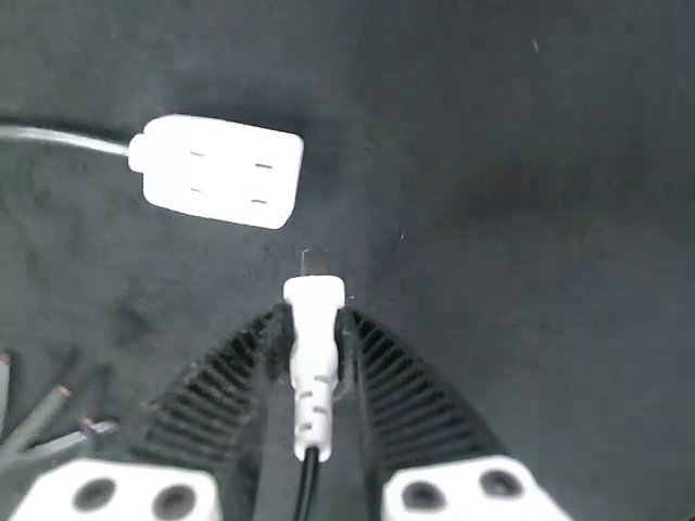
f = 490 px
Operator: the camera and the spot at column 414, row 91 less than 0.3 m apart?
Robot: yes
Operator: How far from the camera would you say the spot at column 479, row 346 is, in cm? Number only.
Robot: 20.2
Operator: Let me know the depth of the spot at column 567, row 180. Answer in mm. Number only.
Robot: 174
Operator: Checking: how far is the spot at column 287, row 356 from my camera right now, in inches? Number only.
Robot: 4.9
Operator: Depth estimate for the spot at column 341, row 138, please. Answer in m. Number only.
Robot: 0.171
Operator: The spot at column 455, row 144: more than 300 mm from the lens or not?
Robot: no
